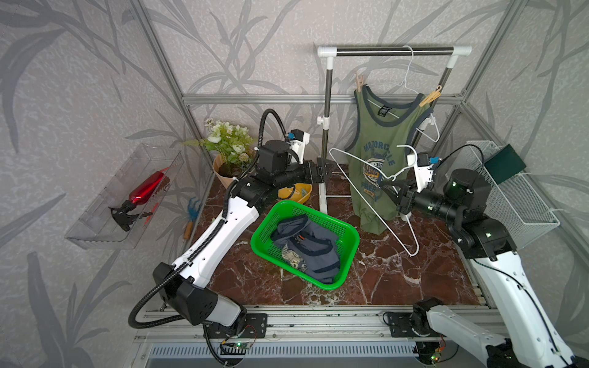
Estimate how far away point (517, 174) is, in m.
0.69
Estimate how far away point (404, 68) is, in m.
0.89
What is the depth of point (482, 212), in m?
0.46
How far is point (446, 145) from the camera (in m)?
1.12
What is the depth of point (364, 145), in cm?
96.1
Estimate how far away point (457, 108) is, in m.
0.98
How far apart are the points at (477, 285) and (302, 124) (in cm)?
97.6
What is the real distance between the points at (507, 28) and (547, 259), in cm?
74.2
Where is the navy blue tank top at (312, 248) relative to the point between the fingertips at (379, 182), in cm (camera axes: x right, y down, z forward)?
-17.9, 23.6, 20.2
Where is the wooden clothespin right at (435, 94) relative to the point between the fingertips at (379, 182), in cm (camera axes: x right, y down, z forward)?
16.9, -25.2, 3.4
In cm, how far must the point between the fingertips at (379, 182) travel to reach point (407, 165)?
9.6
